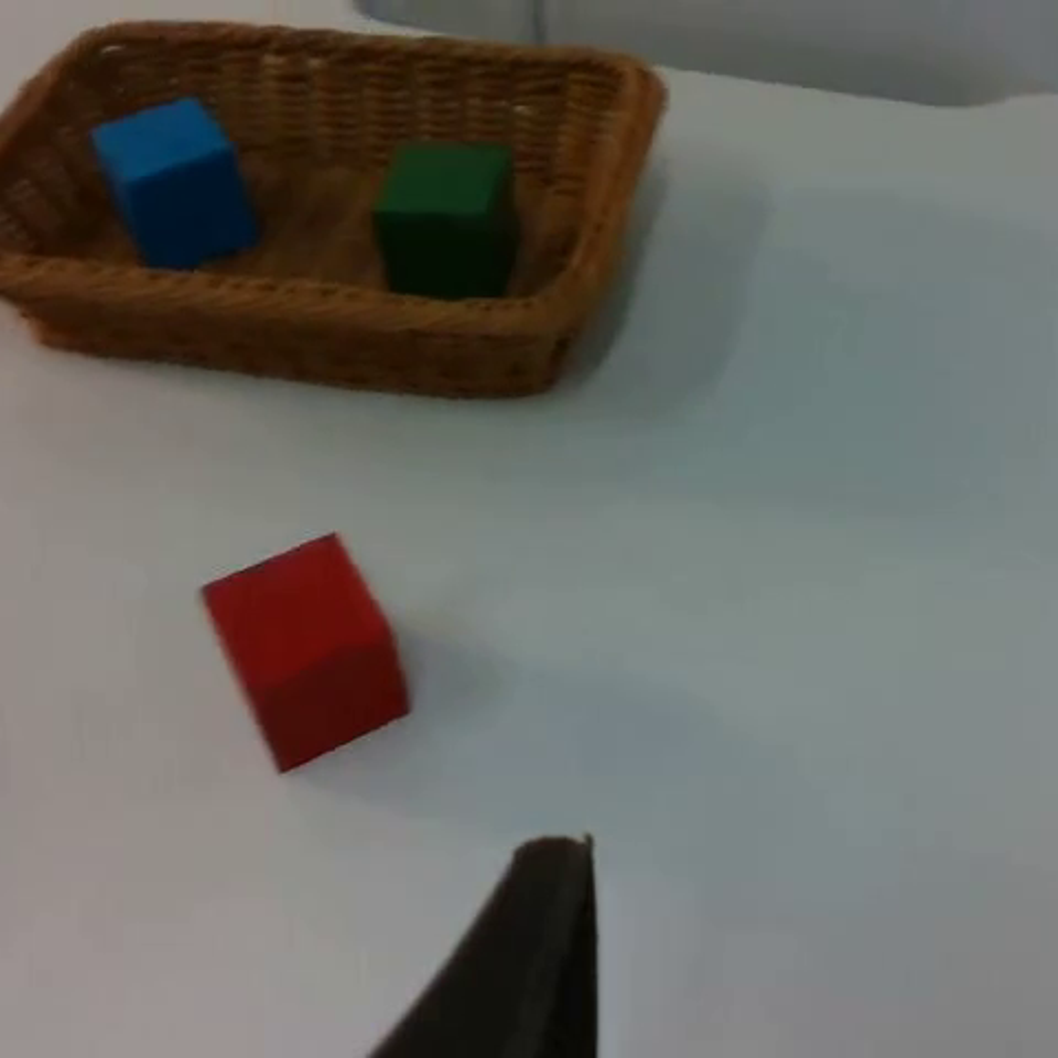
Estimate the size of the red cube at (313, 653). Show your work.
True span ≈ 6.7 cm
Opposite edges: (271, 558), (352, 740)
Span in pixels = √((352 − 271)² + (740 − 558)²) = 199 px
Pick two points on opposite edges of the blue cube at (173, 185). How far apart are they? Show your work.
True span ≈ 5.3 cm
Opposite edges: (118, 206), (236, 163)
Span in pixels = √((236 − 118)² + (206 − 163)²) = 126 px
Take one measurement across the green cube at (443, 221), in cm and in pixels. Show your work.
True span ≈ 6.4 cm
Opposite edges: (373, 221), (516, 221)
Span in pixels = 516 − 373 = 143 px
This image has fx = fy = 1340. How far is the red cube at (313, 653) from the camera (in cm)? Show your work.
Distance = focal length × true span / span in pixels = 1340 × 6.7 / 199 = 45.1 cm
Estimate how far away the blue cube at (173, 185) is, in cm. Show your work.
Distance = focal length × true span / span in pixels = 1340 × 5.3 / 126 = 56.4 cm
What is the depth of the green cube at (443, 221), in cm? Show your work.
Distance = focal length × true span / span in pixels = 1340 × 6.4 / 143 = 60.0 cm
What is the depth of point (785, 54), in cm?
74.8
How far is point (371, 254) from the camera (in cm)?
62.2
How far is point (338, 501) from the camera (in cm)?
53.5
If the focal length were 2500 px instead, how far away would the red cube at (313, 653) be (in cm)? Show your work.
Distance = focal length × true span / span in pixels = 2500 × 6.7 / 199 = 84.2 cm
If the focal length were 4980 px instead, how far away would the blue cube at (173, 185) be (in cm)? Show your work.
Distance = focal length × true span / span in pixels = 4980 × 5.3 / 126 = 209.5 cm
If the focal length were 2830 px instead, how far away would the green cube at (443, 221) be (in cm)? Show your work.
Distance = focal length × true span / span in pixels = 2830 × 6.4 / 143 = 126.7 cm
